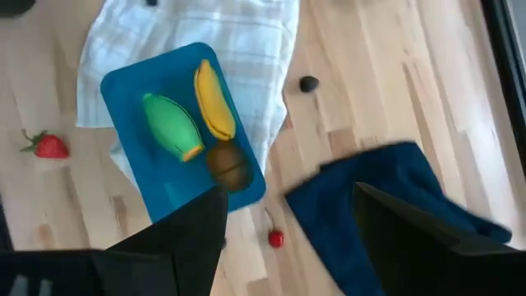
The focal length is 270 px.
Question: In the camera's frame, with x right, y down, z forward, what is the (x, y, z) position of the banana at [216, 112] in inches?
Answer: (-2.4, -1.7, 12.4)

